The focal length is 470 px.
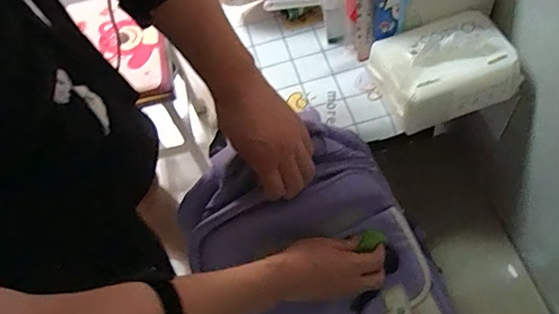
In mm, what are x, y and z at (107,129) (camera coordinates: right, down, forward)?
(-231, -37, 668)

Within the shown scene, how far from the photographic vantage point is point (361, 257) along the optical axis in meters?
0.583

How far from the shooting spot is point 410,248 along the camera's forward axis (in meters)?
0.631

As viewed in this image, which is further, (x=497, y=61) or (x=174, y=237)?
(x=174, y=237)

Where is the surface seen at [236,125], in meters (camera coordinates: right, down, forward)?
(-0.045, -0.034, 0.511)

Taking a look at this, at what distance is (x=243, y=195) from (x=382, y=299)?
254 mm

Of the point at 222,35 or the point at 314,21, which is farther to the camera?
the point at 314,21

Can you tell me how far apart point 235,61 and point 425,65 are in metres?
0.239

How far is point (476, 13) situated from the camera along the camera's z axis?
610 mm

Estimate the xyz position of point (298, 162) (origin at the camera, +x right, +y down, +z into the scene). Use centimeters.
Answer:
(2.2, 0.6, 53.2)

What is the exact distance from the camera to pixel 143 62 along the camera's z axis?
114.9cm

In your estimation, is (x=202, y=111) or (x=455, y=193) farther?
(x=202, y=111)

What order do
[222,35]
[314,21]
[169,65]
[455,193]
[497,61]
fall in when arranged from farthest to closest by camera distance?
[169,65] > [455,193] > [314,21] > [497,61] > [222,35]

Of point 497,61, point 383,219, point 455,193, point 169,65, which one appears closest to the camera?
point 497,61

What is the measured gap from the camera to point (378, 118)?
0.630m

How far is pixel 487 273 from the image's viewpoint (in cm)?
79.0

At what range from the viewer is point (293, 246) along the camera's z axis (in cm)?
57.2

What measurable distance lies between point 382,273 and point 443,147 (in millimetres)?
486

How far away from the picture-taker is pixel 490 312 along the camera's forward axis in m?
0.756

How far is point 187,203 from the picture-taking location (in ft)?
1.983

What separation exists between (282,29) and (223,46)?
0.941 feet

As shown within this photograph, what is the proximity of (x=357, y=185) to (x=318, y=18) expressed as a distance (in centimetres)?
29.2

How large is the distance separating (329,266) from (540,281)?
394mm
